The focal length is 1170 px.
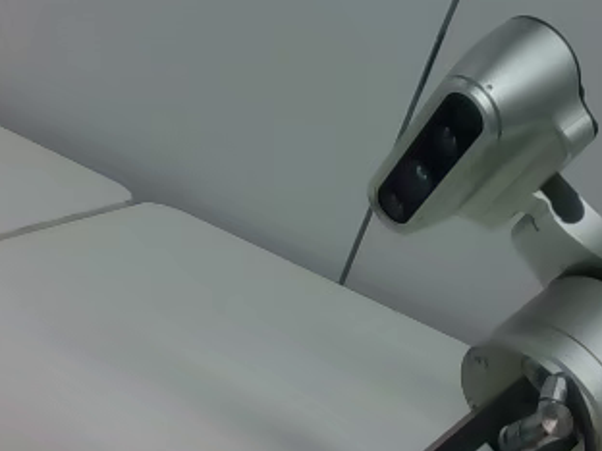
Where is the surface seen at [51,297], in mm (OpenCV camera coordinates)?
(-137, 40, 644)

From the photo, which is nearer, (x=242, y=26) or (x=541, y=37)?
(x=541, y=37)

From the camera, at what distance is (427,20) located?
2.721ft

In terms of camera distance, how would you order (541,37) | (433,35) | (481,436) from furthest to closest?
1. (433,35)
2. (541,37)
3. (481,436)

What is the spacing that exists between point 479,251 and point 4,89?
39.4cm

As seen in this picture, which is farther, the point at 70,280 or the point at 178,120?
the point at 178,120

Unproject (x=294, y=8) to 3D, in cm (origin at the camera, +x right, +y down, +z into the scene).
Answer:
(-0.5, -15.9, 85.3)

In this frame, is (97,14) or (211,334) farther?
(97,14)

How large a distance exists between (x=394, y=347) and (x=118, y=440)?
0.950ft

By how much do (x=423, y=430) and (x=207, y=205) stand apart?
0.305m

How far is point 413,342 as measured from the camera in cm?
80.3

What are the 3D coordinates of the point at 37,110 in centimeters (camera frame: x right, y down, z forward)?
(-20.9, -9.1, 92.5)

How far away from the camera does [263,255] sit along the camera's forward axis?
0.865 m

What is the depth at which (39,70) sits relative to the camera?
0.918 m

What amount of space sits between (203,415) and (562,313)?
222mm

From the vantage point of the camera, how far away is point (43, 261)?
689 millimetres

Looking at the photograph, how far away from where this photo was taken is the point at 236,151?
2.911 feet

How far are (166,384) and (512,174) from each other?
0.225m

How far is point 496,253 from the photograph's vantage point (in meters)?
0.849

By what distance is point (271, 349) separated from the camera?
0.691 meters

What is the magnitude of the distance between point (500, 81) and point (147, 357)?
0.873ft

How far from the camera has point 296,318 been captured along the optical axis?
2.489 ft

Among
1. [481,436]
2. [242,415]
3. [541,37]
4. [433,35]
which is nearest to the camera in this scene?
[481,436]
